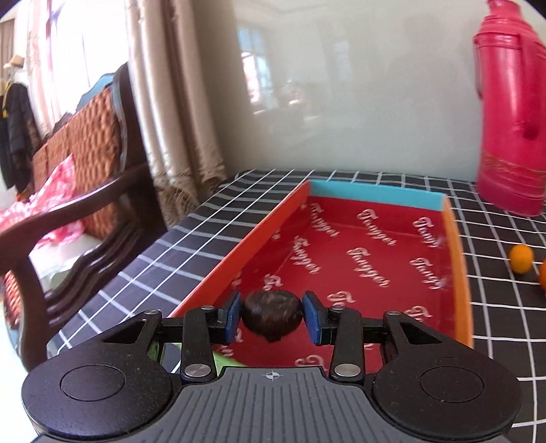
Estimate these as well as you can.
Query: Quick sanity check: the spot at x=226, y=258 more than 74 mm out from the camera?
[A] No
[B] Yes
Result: [B]
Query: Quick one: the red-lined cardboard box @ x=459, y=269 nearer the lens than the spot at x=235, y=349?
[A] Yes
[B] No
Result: [A]
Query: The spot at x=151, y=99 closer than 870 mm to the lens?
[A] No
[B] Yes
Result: [B]
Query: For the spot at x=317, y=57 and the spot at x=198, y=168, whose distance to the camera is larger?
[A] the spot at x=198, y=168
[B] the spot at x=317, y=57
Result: [A]
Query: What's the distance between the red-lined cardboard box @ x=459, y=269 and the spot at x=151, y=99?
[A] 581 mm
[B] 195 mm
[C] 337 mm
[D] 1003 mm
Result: [A]
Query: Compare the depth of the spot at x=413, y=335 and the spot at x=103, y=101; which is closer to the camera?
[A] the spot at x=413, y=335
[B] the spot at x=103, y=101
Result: [A]
